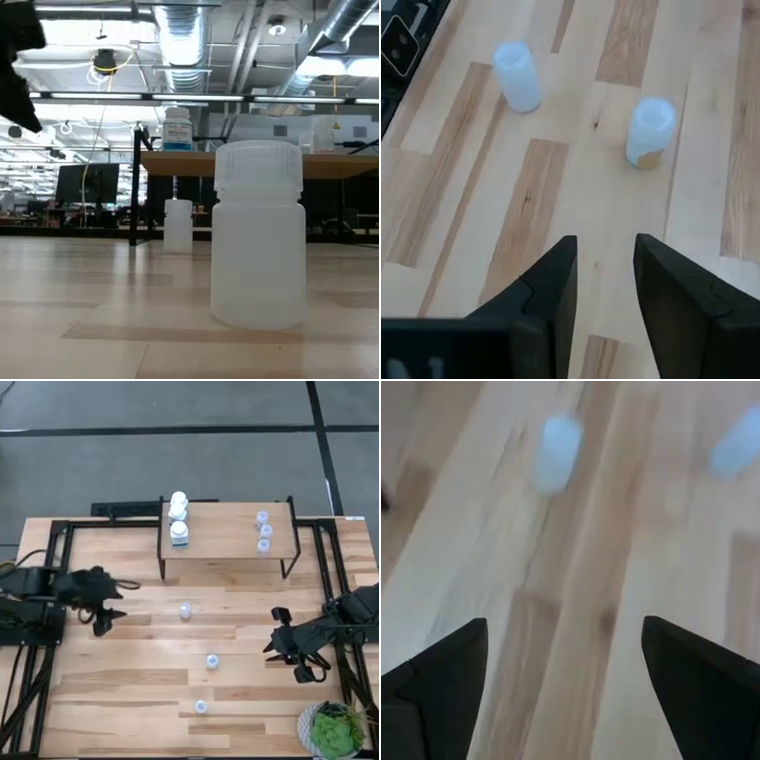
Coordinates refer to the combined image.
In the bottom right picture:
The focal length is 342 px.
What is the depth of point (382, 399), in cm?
31.8
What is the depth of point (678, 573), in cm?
28.7
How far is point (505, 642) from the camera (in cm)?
25.1
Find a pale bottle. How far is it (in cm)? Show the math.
Pixel: (556, 453)
Edge pixels: (537, 449), (576, 457)
Apparent span = √((576 - 537)² + (457 - 449)²) = 40 px
True span ≈ 3.1 cm
Depth = focal length · true span / apparent span = 342 · 3.1 / 40 = 26.5 cm
